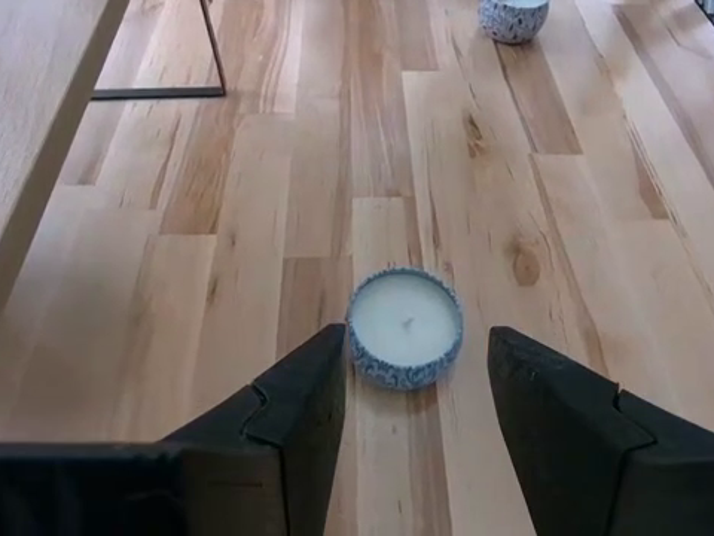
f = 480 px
Question: depth of point (284, 326)
a) 16.2 cm b) 28.3 cm
Answer: b) 28.3 cm

Question: how far away is point (454, 215) from point (286, 405)
a) 27.8 cm b) 41.2 cm
Answer: a) 27.8 cm

Question: Compute the norm of the vector from point (573, 107) to point (286, 398).
a) 40.6 cm b) 193.6 cm c) 422.7 cm d) 88.7 cm
Answer: a) 40.6 cm

Question: Find the depth of point (454, 215).
a) 33.0 cm b) 50.3 cm
Answer: a) 33.0 cm

Question: At what distance from the camera does point (286, 405) appear?
a) 2.3 cm b) 3.9 cm c) 6.8 cm
Answer: c) 6.8 cm

Question: Is the distance from the camera to point (216, 300) greater than the distance to point (579, 136)?
a) Yes b) No
Answer: b) No

Question: Please compare point (573, 107) and point (286, 398) and say which is nearer to the camera.
a) point (573, 107) b) point (286, 398)
Answer: b) point (286, 398)

Question: Not the pixel distance, the real one: how far is point (579, 136) from point (284, 326)?
a) 55.4 cm b) 13.6 cm c) 27.5 cm d) 112.0 cm
Answer: c) 27.5 cm

